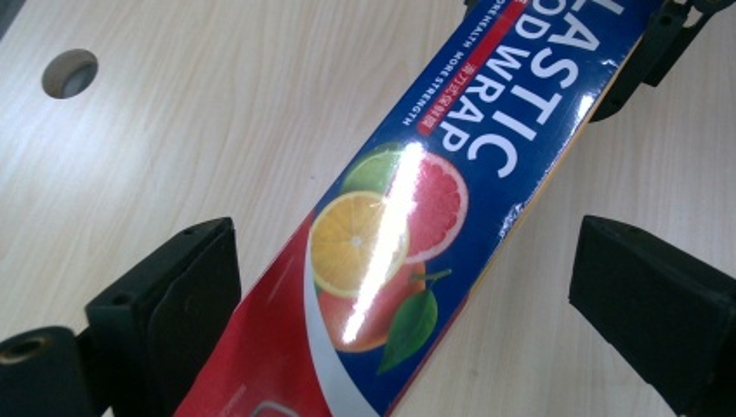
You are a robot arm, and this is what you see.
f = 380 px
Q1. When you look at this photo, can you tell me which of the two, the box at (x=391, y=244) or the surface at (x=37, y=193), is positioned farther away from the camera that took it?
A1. surface at (x=37, y=193)

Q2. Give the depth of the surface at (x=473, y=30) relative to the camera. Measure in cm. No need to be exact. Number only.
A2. 13

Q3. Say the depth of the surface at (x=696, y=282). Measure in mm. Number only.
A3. 64

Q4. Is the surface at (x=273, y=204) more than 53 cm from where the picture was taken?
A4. no

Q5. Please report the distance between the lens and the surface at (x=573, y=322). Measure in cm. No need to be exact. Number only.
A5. 22

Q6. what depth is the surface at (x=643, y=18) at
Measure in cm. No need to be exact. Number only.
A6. 12

